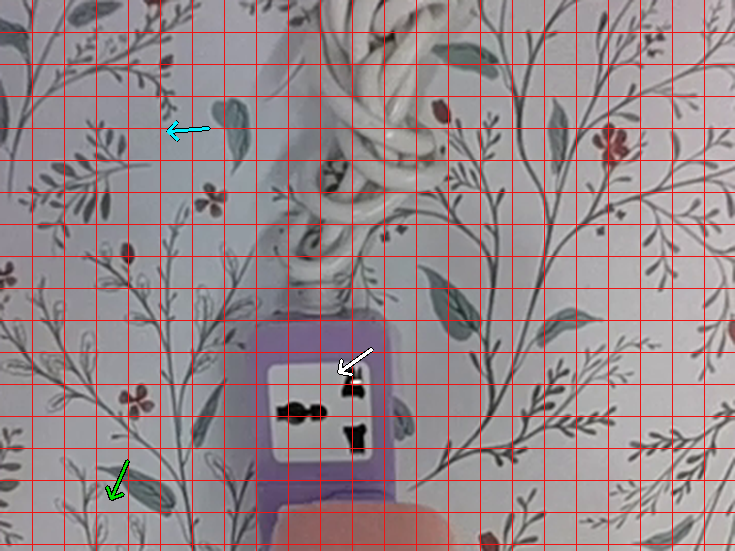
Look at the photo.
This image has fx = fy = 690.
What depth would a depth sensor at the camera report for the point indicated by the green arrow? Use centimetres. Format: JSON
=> {"result_cm": 26.1}
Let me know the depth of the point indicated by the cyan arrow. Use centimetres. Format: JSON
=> {"result_cm": 25.4}
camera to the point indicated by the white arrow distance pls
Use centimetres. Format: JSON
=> {"result_cm": 22.8}
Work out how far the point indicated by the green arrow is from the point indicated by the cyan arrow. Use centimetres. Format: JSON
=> {"result_cm": 14.9}
